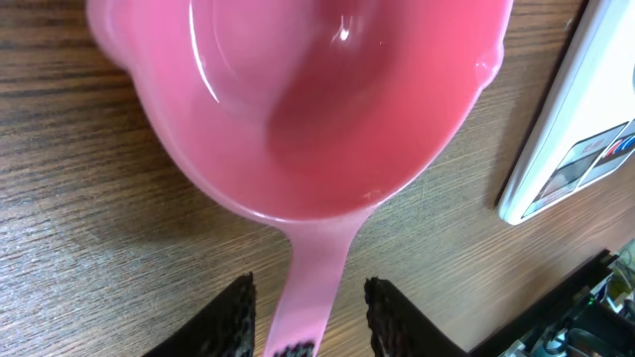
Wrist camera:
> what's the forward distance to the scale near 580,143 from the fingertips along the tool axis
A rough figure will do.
Something like 8 cm.
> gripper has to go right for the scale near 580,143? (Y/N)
Y
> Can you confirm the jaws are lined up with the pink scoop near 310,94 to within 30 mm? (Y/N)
N
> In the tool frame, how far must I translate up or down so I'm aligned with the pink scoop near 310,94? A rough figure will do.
Go 6 cm up.
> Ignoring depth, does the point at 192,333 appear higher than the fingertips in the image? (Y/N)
N.
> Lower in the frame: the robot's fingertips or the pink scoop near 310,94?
The robot's fingertips are lower in the frame.
